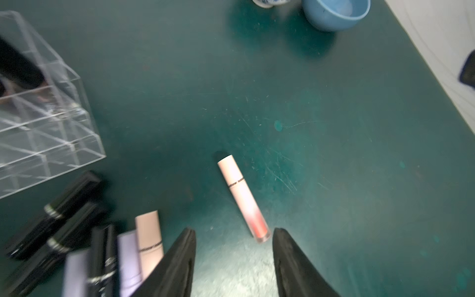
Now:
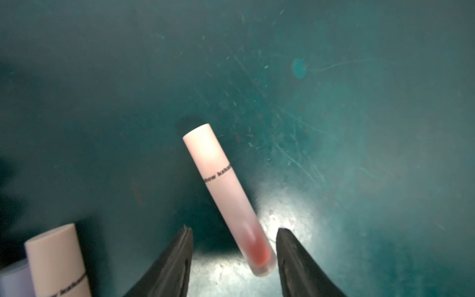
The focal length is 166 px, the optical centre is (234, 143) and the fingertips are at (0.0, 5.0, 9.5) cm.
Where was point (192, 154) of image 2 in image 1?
[223, 172]
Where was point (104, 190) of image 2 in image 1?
[172, 192]
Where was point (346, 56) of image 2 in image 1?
[304, 119]
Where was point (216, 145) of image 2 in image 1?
[236, 167]
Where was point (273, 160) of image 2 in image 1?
[266, 177]
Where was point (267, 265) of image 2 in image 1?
[264, 237]
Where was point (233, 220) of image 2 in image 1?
[245, 210]
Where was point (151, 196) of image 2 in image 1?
[197, 196]
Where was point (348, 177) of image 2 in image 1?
[311, 188]
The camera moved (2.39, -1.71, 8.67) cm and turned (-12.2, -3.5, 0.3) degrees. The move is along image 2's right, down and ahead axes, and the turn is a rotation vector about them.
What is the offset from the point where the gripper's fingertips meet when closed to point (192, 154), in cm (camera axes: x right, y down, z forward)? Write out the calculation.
Match in image 1: (223, 172)
Lens distortion: small
Corrected for the turn = (223, 172) rotated by (12.2, 3.5, -0.3) degrees = (233, 136)
Disparity in x = 233 - 192 = 41 px
Pixels from centre = 233 - 234 = -1 px
Depth = (focal length * move right - pixels from centre * move ahead) / disparity = (166 * 2.39 - (-1) * 8.67) / 41 = (396.74 - (-8.67)) / 41 = 405.41 / 41 = 9.9 cm
Right of the camera = (x - centre x) * depth / focal length = (192 - 234) * 9.9 / 166 = -2.5 cm
Down from the camera = (y - centre y) * depth / focal length = (154 - 143) * 9.9 / 166 = 0.7 cm
From the fingertips = (right, down, depth) - fingertips = (-2.5, 0.7, 9.9) - (0.0, 5.0, 9.5) = (-2.5, -4.3, 0.4) cm
Is that point where the fingertips would close? no
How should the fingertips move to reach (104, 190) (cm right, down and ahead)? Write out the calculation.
Match in image 1: (172, 192)
Lens distortion: small
Corrected for the turn = (172, 192) rotated by (12.2, 3.5, -0.3) degrees = (186, 155)
Disparity in x = 186 - 104 = 82 px
Pixels from centre = 186 - 234 = -48 px
Depth = (focal length * move right - pixels from centre * move ahead) / disparity = (166 * 2.39 - (-48) * 8.67) / 82 = (396.74 - (-416.16)) / 82 = 812.9 / 82 = 9.9 cm
Right of the camera ~ -7.8 cm
Down from the camera ~ 2.6 cm
From the fingertips = (right, down, depth) - fingertips = (-7.8, 2.6, 9.9) - (0.0, 5.0, 9.5) = (-7.8, -2.4, 0.4) cm
Is that point where the fingertips would close? no
